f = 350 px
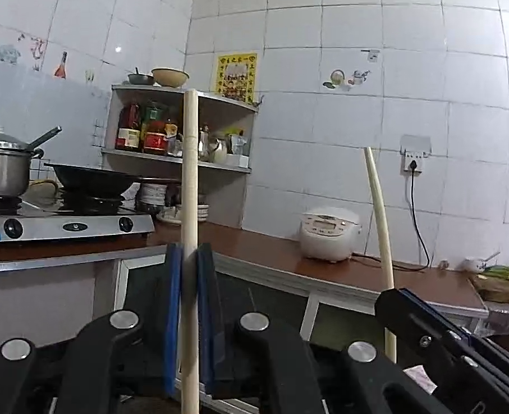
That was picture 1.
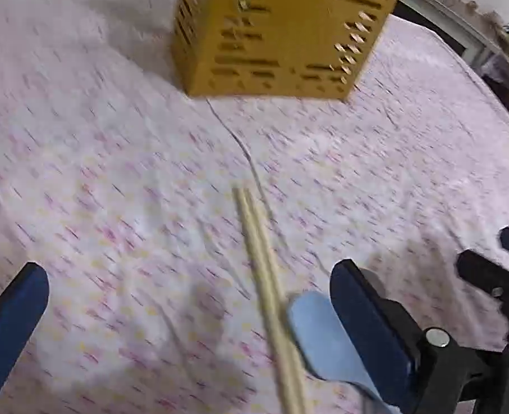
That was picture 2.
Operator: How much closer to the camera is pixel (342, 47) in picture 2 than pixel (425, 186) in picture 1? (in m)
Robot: 1.18 meters
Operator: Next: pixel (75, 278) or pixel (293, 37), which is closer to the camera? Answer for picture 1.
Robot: pixel (75, 278)
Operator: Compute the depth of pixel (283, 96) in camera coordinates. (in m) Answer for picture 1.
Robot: 1.71 meters
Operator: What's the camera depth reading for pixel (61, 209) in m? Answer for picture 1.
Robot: 0.97 meters
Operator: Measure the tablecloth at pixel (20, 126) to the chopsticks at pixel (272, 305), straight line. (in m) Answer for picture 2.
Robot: 0.18 meters
